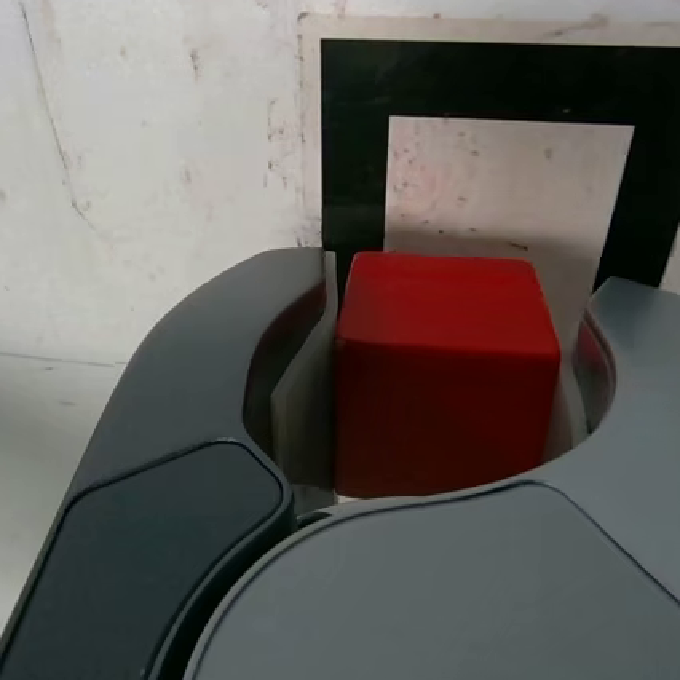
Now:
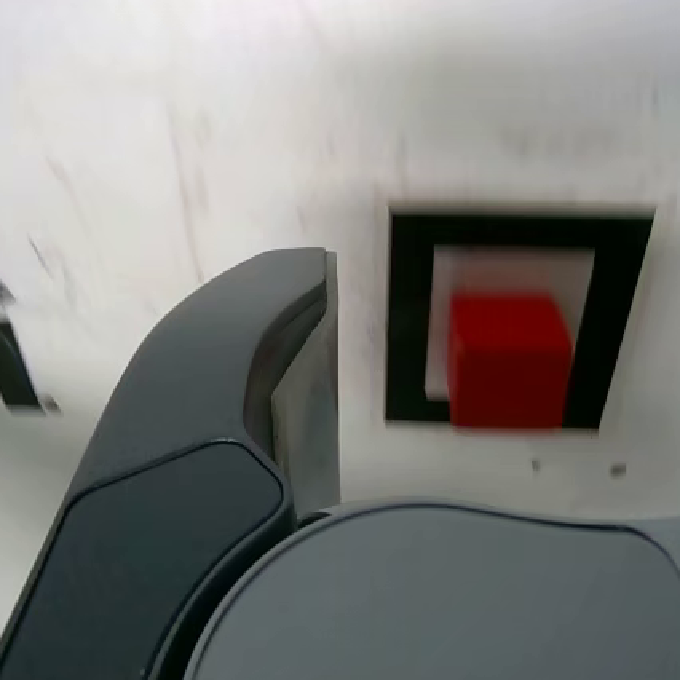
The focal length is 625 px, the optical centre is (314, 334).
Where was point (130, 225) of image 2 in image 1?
out of view
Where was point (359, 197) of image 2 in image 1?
[276, 24]
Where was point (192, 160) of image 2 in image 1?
out of view
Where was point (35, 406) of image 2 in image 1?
out of view
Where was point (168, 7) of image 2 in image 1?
out of view
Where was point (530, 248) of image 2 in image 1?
[531, 116]
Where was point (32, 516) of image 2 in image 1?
out of view
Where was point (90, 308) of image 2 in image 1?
out of view
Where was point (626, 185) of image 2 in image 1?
out of view
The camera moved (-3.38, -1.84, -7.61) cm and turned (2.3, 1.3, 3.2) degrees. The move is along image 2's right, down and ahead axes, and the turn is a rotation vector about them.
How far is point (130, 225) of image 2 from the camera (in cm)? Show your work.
Same point in image 1: out of view, so can't triangulate
Estimated depth ≈ 24.8 cm
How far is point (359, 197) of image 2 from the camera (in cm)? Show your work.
Same point in image 1: (276, 24)
Lens distortion: small
Without the rotation = (276, 24) rotated by (-2.3, -1.3, -3.2) degrees = (246, 57)
Parallax in y = 57 - 197 = -140 px
Pixels from centre = 57 - 334 = -277 px
Depth = (focal length * move down - pixels from centre * move ahead) / parallax = (625 * (-1.84) - (-277) * (-7.61)) / (-140) = (-1150 - 2107.97) / (-140) = -3257.97 / (-140) = 23.3 cm
